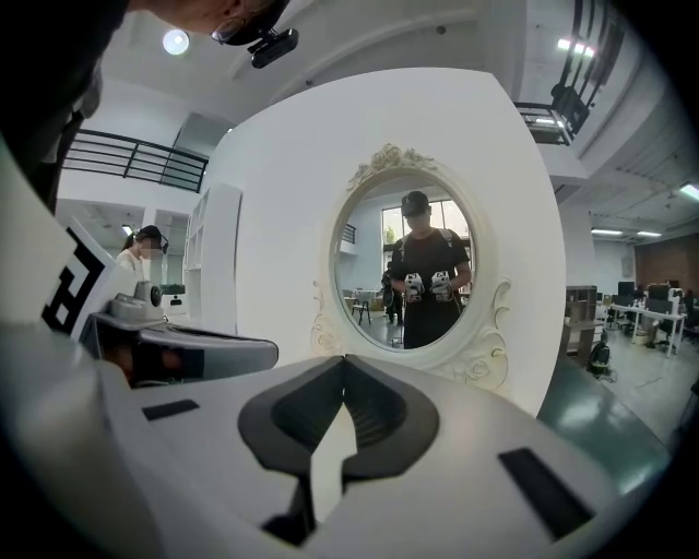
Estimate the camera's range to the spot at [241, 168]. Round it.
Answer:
about 1.20 metres
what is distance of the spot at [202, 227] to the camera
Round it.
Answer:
about 0.95 metres
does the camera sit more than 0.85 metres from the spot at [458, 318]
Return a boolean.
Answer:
false
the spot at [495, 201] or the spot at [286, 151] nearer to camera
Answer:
the spot at [495, 201]
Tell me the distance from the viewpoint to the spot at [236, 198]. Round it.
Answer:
about 1.08 metres
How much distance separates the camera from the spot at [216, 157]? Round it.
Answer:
about 2.00 metres
